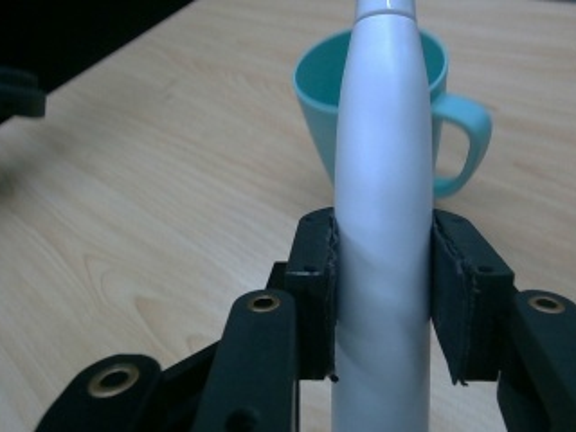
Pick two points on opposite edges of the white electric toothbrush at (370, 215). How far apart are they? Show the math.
Real size ≈ 2.3 cm
Edges: (336, 215), (431, 216)
Size in pixels = √((431 - 336)² + (216 - 215)²) = 95 px
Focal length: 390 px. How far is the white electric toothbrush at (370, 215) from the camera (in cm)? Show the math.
Depth = focal length · real size / size in pixels = 390 · 2.3 / 95 = 9.4 cm
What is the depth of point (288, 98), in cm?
38.3
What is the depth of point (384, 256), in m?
0.090
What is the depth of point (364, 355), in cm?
9.1
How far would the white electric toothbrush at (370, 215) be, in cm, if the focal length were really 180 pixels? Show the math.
Depth = focal length · real size / size in pixels = 180 · 2.3 / 95 = 4.4 cm
